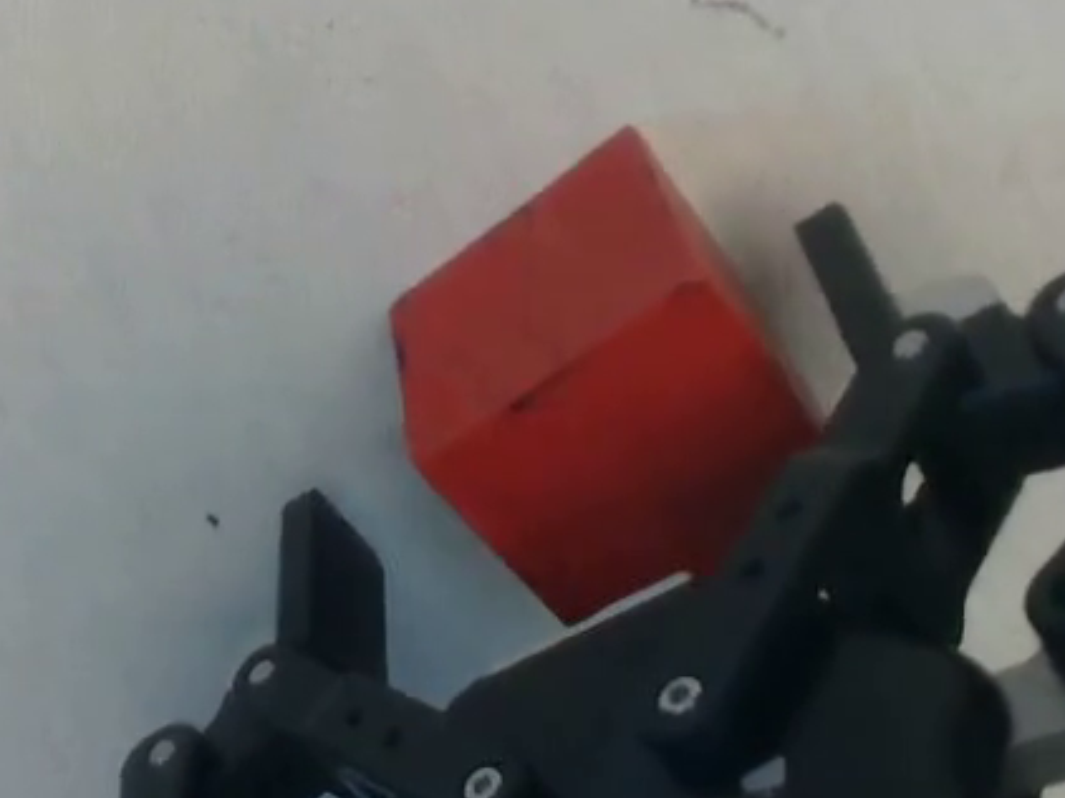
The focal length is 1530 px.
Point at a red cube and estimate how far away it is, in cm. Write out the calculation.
Position in the image: (601, 405)
Endpoints: (450, 500), (743, 298)
Span in pixels = √((743 − 450)² + (500 − 298)²) = 356 px
Actual span ≈ 4.9 cm
Distance from the camera = focal length × actual span / span in pixels = 1530 × 4.9 / 356 = 21.1 cm
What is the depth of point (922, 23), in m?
0.235
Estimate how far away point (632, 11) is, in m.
0.230
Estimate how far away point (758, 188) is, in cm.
24.9
